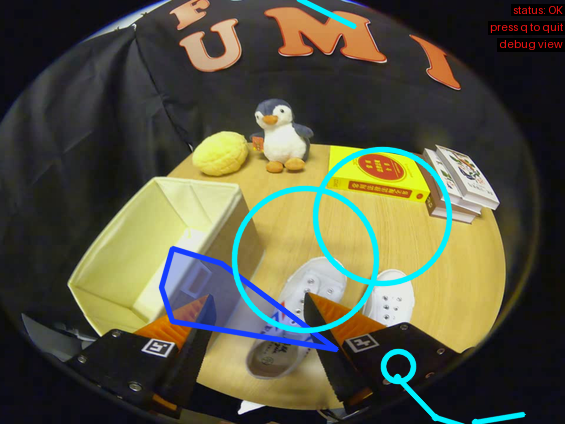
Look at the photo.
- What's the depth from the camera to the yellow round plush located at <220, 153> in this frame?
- 497 mm.
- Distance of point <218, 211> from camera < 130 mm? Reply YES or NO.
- NO.
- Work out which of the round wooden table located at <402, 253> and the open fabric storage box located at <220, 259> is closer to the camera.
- The open fabric storage box.
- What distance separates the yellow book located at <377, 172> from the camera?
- 436 mm.
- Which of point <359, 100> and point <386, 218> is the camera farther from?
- Point <359, 100>.
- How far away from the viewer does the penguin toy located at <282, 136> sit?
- 487 mm.
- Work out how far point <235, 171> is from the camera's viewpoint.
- 564 mm.
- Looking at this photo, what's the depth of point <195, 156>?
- 515 mm.
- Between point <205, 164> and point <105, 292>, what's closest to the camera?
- Point <105, 292>.
